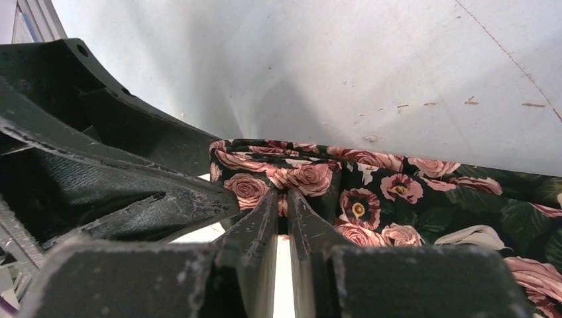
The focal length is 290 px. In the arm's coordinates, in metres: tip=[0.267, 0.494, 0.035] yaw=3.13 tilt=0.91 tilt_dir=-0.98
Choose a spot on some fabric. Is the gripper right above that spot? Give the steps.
Fabric: at (395, 200)
Going straight down, the gripper lands at: (281, 193)
Error right in the image ≈ 0.054 m
Error up in the image ≈ 0.002 m
Image right, in the arm's axes = (cos(yaw), sin(yaw)) = (cos(3.13), sin(3.13)) = (-1.000, 0.012)
Image up, in the arm's axes = (-sin(yaw), cos(yaw)) = (-0.012, -1.000)
Move = error right × image right + error up × image up = 0.054 × (-1.000, 0.012) + 0.002 × (-0.012, -1.000) = (-0.054, -0.001) m
Target = tip + move = (0.267, 0.494) + (-0.054, -0.001) = (0.213, 0.493) m
Length of the move = √((-0.054)² + (-0.001)²) = 0.054 m
Lined up (within 0.02 m)? 0.054 ≥ 0.02, so no
